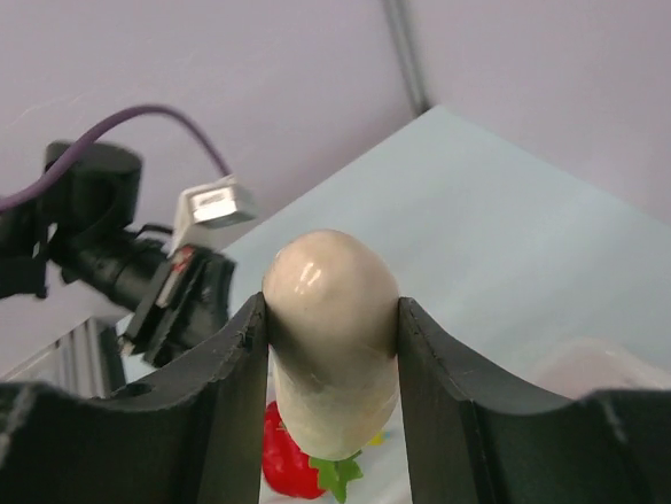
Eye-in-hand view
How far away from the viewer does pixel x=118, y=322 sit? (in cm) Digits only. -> 79.2
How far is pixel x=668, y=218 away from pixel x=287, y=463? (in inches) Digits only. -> 20.3
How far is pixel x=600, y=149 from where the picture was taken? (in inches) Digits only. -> 22.3
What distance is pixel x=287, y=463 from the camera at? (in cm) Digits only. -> 42.3
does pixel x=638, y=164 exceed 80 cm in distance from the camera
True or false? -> False.
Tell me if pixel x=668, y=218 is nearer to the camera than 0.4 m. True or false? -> False.
